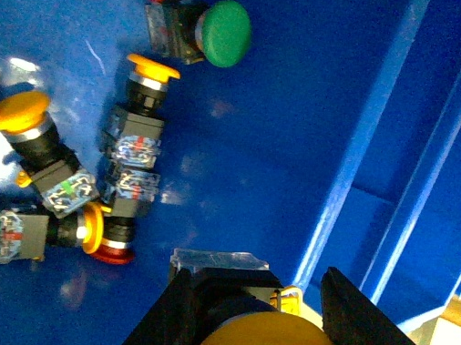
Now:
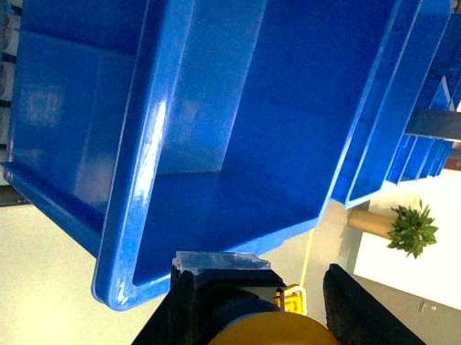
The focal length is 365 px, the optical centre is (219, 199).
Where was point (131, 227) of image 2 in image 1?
hidden
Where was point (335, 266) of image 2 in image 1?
on the gripper
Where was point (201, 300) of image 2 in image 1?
on the gripper
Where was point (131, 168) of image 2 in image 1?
[377, 278]
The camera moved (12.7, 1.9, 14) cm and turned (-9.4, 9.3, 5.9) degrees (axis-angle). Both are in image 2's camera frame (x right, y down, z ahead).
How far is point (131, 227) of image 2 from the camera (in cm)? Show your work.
Same point in image 1: hidden, so can't triangulate
Estimated depth ~ 19.2 cm
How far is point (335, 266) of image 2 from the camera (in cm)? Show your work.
Same point in image 1: it moves with the camera, so can't triangulate
Estimated depth ~ 9.3 cm
